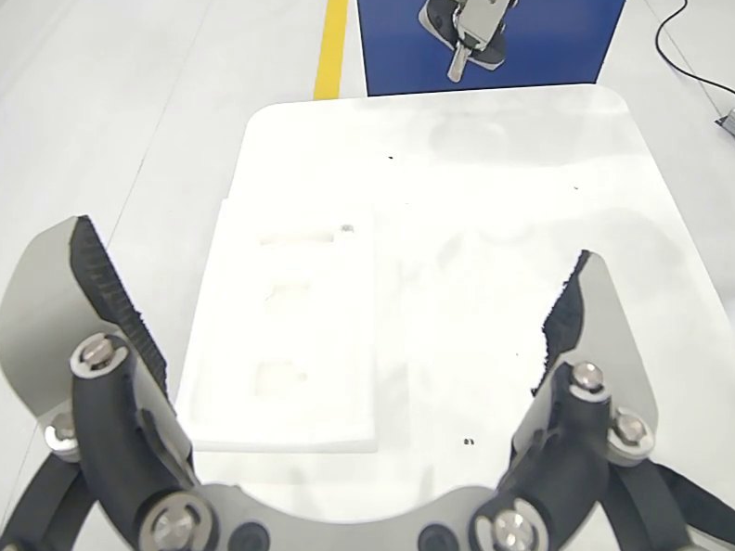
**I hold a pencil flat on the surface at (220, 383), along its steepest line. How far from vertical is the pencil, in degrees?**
about 86°

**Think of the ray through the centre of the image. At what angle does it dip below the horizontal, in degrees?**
about 59°

